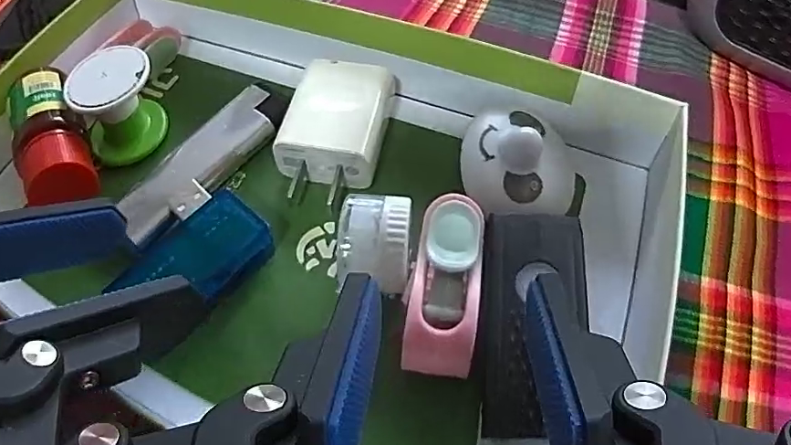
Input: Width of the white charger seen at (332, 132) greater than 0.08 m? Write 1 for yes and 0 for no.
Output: 0
